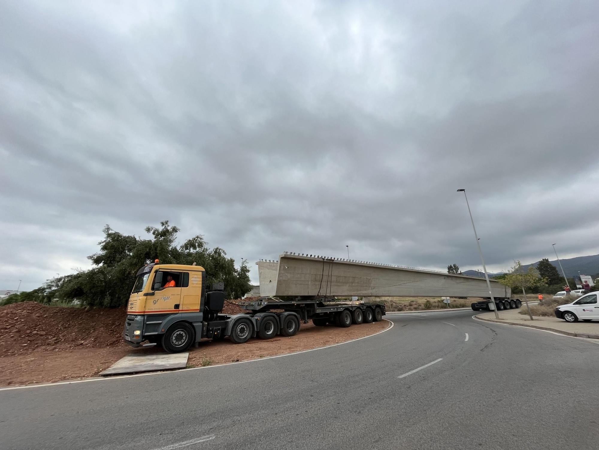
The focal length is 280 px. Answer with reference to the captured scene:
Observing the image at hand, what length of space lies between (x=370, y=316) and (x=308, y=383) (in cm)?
1691

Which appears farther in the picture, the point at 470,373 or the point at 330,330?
the point at 330,330

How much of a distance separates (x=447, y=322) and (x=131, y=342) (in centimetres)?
2081

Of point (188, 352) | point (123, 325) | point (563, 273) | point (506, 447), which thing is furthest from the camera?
point (563, 273)

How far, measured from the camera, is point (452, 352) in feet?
30.2

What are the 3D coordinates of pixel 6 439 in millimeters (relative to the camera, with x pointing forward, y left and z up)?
(4035, 4208, -3069)

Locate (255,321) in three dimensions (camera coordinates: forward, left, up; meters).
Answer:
(13.57, 2.13, -4.63)

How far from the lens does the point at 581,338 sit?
38.6ft

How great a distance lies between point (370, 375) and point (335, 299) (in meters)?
15.9

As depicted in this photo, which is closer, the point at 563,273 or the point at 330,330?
the point at 330,330

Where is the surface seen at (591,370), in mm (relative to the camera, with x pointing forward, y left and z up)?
(6629, -6884, -3433)

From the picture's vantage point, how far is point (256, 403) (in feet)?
16.6

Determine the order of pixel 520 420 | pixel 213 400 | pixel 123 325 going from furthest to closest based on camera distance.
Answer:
pixel 123 325 → pixel 213 400 → pixel 520 420

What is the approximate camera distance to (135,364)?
879cm

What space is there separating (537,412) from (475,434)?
1.55m

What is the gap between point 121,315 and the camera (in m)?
16.7

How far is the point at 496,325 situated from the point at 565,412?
17.1m

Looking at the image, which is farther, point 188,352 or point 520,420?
point 188,352

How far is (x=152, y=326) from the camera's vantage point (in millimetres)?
10297

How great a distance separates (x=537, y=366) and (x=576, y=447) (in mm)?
4804

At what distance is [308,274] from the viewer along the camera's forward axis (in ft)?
63.7

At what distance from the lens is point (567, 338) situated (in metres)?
11.6

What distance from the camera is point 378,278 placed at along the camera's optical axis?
24688mm
